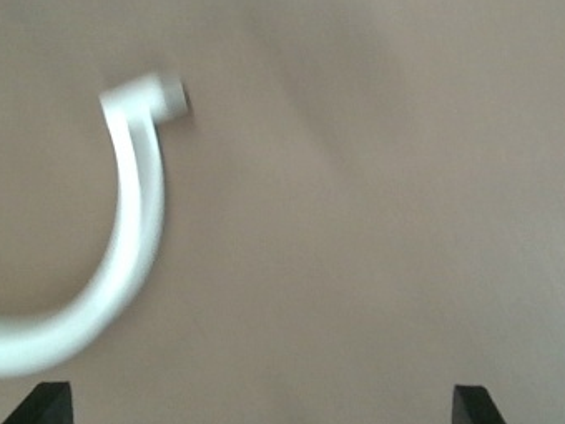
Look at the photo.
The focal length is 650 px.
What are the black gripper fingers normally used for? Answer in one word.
grasping
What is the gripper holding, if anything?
nothing
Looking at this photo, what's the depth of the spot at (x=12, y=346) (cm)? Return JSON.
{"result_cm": 28.4}
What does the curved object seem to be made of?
white plastic or painted metal
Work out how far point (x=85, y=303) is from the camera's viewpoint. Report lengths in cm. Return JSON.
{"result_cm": 27.0}
